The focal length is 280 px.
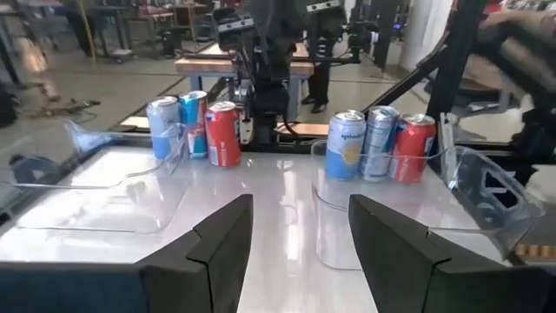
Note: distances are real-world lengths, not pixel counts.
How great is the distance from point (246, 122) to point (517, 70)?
0.572 m

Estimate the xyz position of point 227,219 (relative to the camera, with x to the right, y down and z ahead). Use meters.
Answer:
(-0.015, 0.017, 0.081)

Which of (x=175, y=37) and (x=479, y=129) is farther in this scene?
(x=175, y=37)

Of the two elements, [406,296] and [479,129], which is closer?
[406,296]

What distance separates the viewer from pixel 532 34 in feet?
1.779

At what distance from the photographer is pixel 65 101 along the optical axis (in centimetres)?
349.8

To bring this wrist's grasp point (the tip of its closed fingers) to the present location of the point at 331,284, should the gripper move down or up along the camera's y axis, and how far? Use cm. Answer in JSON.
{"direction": "down", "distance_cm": 13.4}

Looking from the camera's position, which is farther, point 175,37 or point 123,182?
point 175,37

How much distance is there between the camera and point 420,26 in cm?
412.7

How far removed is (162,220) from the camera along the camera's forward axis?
0.435m

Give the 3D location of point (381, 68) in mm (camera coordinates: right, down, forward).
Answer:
(1720, -1536, 4737)

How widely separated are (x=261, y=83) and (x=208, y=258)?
51.8cm

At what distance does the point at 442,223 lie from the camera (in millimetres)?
442

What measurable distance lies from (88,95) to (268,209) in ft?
13.757

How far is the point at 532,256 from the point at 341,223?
25.2 centimetres

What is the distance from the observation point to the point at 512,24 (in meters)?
0.545

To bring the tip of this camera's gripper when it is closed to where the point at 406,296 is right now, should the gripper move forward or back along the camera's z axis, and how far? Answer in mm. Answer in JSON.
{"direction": "back", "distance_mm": 41}

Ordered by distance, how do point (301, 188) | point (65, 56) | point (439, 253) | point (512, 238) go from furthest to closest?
point (65, 56)
point (301, 188)
point (512, 238)
point (439, 253)

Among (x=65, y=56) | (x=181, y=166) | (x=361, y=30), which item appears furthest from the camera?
(x=65, y=56)

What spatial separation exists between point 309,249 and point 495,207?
0.266m

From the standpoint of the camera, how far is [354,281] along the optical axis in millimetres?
346

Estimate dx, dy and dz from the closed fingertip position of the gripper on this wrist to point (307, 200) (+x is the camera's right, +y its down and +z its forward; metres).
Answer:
(0.037, 0.052, 0.379)

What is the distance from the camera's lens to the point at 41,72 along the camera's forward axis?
428.4 centimetres

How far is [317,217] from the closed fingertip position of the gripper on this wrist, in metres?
0.351

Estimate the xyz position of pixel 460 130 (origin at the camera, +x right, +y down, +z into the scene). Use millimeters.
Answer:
(1667, -261, 2573)

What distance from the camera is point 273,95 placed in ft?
1.861

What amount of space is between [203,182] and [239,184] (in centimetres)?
6.8
